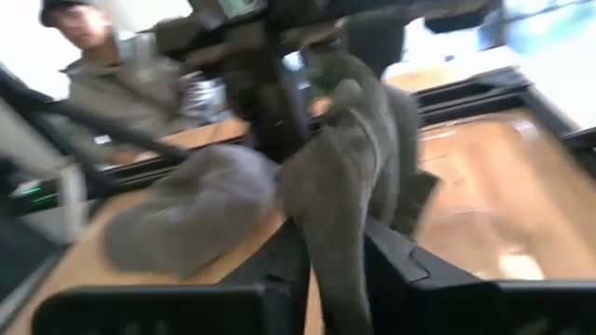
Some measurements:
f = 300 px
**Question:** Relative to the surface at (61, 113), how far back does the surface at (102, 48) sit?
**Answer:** about 75.4 cm

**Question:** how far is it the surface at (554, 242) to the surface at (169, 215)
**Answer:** about 39.5 cm

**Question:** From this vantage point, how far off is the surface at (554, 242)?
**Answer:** about 26.8 cm

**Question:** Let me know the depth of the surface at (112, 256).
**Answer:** about 42.8 cm

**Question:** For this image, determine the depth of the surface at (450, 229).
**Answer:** about 31.0 cm

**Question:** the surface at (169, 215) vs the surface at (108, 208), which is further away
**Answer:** the surface at (108, 208)

